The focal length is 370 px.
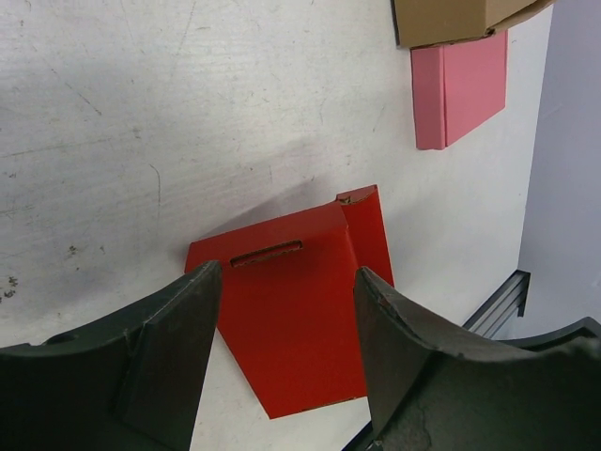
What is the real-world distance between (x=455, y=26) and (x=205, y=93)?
17.5 centimetres

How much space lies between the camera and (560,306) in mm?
647

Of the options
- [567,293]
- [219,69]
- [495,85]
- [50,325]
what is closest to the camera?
[50,325]

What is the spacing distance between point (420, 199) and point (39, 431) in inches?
13.20

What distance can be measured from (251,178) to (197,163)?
0.113 ft

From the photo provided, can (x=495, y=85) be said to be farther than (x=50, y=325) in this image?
Yes

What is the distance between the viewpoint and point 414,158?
1.064 ft

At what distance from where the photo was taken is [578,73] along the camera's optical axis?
0.53m

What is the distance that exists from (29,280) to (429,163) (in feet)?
1.03

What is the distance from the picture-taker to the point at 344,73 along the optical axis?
0.797ft

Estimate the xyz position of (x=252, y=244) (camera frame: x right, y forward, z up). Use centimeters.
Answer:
(-2.2, 17.6, -0.7)

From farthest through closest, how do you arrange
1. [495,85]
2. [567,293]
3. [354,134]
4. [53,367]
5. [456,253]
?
[567,293] > [456,253] > [495,85] > [354,134] > [53,367]

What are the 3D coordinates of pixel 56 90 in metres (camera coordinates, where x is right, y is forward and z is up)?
(-0.093, 0.140, 0.054)

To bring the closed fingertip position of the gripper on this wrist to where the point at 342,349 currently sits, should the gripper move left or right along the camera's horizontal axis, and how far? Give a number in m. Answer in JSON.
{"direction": "right", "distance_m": 0.029}

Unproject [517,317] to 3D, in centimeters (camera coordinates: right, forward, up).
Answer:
(42.2, 70.4, -16.8)

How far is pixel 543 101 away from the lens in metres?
0.57

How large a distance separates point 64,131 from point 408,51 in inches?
9.78

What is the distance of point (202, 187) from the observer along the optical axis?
191 mm

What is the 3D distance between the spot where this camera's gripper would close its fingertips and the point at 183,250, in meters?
0.07

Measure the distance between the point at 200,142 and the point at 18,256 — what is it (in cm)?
9.2

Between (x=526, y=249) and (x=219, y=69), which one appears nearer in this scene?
(x=219, y=69)

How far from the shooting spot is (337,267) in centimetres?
17.3

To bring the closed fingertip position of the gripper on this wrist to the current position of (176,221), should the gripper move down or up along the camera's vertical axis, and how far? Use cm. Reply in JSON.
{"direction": "up", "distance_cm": 2.1}

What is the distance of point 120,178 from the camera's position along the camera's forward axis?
0.16 metres

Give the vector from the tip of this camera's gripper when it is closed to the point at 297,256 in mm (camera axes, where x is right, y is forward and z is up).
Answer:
(4, 18, 5)

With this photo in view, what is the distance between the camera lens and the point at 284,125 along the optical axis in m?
0.22

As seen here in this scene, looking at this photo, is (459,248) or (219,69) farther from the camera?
(459,248)
